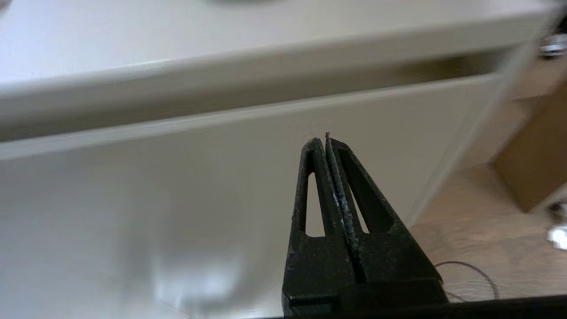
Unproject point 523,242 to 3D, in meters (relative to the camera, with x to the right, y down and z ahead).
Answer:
(0.901, 0.306, 1.072)

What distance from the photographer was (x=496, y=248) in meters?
1.063

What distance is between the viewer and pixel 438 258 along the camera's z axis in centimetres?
101.3

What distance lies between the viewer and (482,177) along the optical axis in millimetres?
1210

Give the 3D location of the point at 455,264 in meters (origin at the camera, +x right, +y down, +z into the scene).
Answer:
(0.612, 0.372, 1.024)

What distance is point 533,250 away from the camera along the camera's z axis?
1.055 metres

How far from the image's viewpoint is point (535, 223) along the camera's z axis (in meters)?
1.112

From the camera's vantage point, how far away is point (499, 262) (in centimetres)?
103.5

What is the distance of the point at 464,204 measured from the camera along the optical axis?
1.151 m

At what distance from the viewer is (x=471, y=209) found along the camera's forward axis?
114.3 centimetres

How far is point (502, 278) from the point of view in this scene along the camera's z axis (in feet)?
3.241
